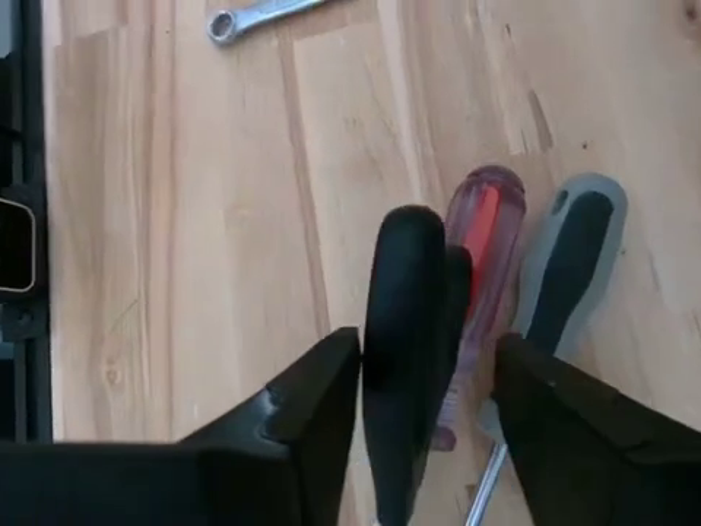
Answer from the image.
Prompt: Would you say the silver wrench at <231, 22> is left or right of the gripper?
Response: Left

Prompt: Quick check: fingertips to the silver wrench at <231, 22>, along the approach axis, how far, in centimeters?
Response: 17.1 cm

